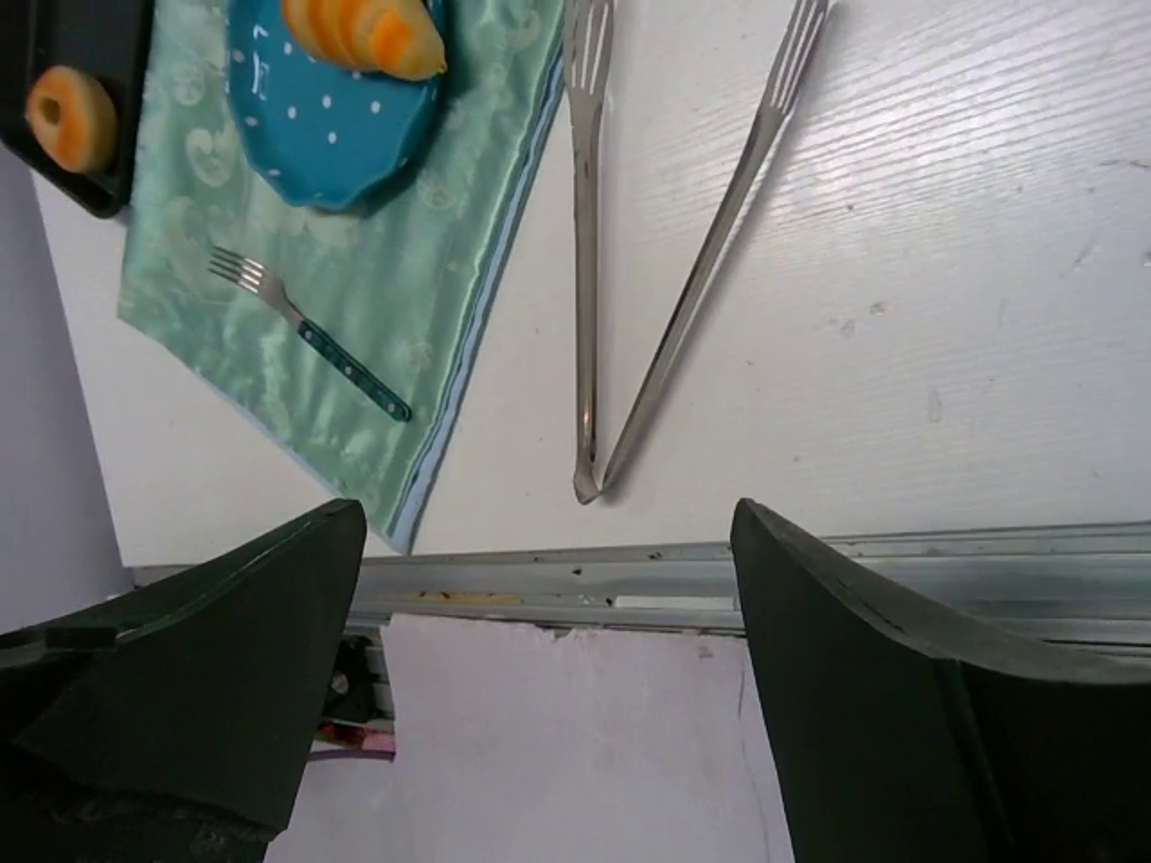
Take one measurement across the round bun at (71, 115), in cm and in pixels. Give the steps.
Actual size ≈ 8.2 cm
Endpoints: (71, 69), (71, 171)
Size in pixels = 171 − 69 = 102 px
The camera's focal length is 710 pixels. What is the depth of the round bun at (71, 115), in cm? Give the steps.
Distance from the camera = focal length × actual size ÷ size in pixels = 710 × 8.2 ÷ 102 = 57.1 cm
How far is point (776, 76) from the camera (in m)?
0.325
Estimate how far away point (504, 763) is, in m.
0.484
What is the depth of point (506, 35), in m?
0.388
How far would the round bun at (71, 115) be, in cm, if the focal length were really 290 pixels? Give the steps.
Distance from the camera = focal length × actual size ÷ size in pixels = 290 × 8.2 ÷ 102 = 23.3 cm
